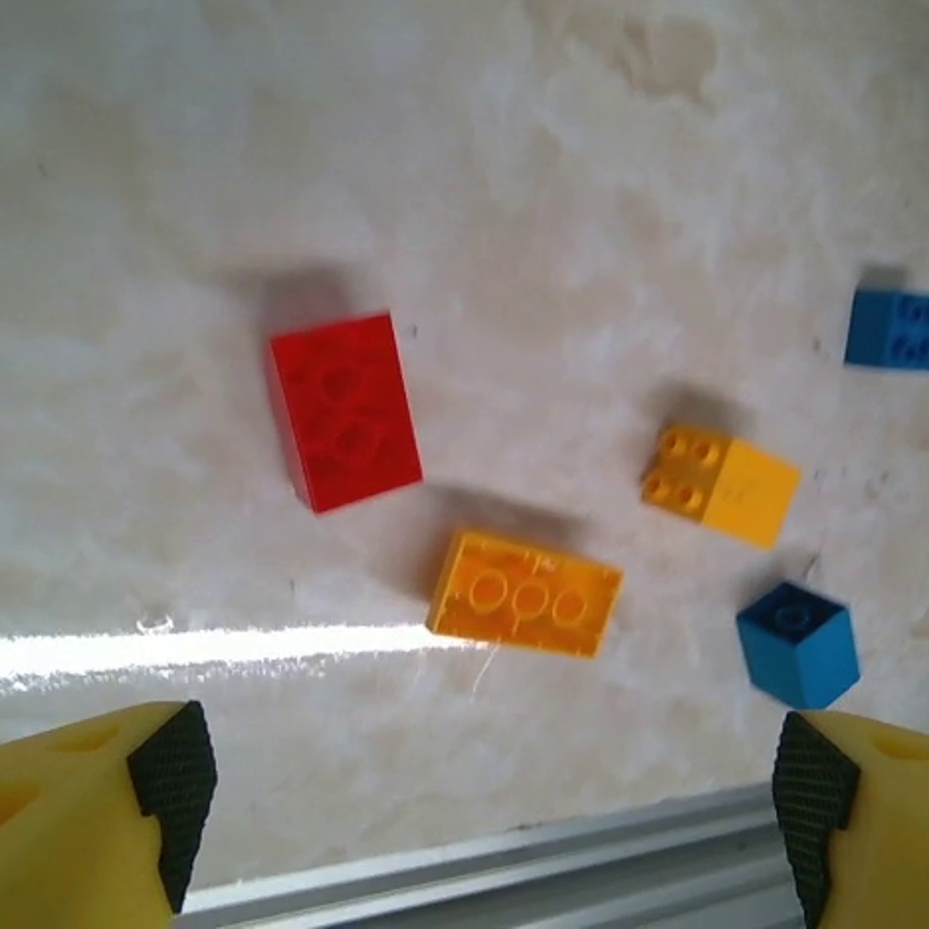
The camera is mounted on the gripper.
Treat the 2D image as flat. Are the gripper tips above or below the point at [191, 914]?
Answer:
above
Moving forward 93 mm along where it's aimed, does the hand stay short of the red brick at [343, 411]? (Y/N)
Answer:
Y
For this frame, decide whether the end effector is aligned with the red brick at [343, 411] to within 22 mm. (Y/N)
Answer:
N
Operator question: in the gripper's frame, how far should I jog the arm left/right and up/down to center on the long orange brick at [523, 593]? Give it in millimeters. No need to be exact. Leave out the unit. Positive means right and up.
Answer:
9, -72
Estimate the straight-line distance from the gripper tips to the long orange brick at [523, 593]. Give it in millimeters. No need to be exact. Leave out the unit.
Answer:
151
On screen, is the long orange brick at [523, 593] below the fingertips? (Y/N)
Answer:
N
